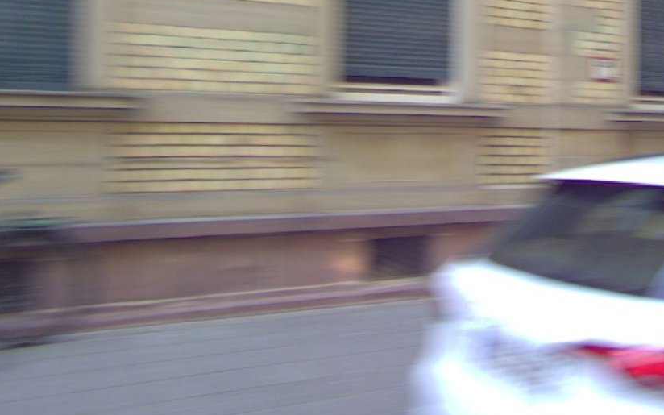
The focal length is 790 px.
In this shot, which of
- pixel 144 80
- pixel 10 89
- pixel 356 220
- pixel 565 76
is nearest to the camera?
pixel 10 89

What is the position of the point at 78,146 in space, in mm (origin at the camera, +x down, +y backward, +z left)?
(-394, -5499, 1580)

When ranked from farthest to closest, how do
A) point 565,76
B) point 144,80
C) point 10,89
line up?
1. point 565,76
2. point 144,80
3. point 10,89

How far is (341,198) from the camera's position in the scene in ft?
20.1

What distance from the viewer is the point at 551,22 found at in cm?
656

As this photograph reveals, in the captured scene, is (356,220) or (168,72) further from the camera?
(356,220)

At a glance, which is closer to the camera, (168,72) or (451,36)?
(168,72)

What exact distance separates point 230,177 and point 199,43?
926 millimetres

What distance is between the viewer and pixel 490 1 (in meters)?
6.43

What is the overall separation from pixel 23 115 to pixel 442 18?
3.14 metres

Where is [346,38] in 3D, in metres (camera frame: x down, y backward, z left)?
(-1.27, -6.19, -0.12)

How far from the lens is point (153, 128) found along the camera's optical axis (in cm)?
566

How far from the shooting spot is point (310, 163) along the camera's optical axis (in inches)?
237

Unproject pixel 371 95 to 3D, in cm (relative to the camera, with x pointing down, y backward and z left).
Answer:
(-85, -631, -31)

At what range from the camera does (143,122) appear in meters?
5.66

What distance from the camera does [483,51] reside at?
21.2ft

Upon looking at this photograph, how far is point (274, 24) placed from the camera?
5.87 metres

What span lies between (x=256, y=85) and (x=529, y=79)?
2331mm

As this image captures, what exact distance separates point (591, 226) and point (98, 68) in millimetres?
3790

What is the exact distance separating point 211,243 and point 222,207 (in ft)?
0.84

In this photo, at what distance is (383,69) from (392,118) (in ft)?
1.33

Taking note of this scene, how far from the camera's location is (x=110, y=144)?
561cm

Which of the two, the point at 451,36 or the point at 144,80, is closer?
the point at 144,80
